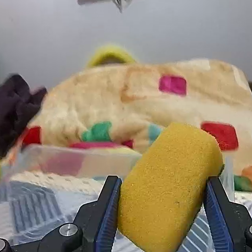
The real width of the yellow sponge at [168, 191] is roughly 3.6cm.
